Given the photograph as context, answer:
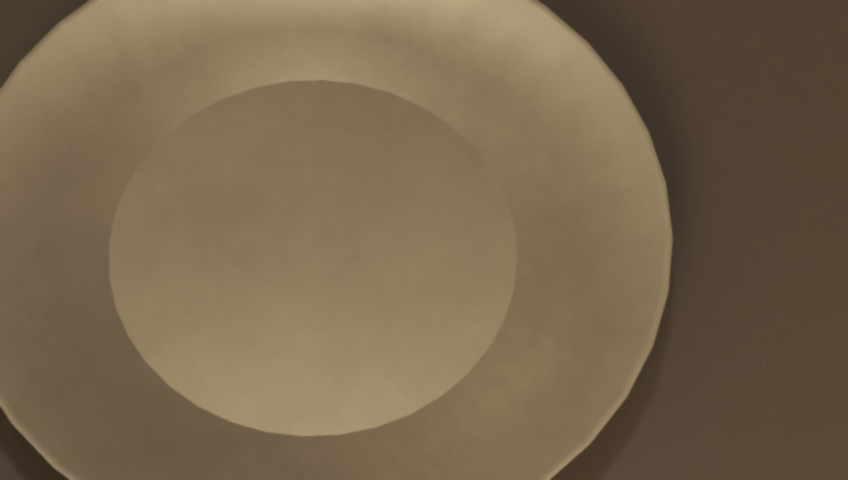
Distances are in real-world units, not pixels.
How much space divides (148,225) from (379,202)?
8.7 cm

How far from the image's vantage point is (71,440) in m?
0.906

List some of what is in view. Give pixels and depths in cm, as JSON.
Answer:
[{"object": "plate", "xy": [322, 241], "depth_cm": 96.7}]

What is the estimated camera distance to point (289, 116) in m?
0.994

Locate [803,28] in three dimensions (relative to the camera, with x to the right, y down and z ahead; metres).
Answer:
(0.150, -0.084, 1.025)

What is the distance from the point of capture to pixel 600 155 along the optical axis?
97.3 cm

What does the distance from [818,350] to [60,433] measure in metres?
0.277

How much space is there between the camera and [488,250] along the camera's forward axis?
0.967 meters

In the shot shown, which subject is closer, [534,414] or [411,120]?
[534,414]

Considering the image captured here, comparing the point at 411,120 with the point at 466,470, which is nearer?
the point at 466,470

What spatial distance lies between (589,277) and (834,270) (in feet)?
0.311

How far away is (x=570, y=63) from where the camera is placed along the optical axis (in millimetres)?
989

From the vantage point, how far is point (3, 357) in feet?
3.020

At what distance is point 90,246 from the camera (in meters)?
0.961

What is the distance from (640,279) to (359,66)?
5.71 inches

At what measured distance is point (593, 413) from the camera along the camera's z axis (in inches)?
35.98

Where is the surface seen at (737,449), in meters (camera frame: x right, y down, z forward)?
(0.113, 0.075, 0.933)
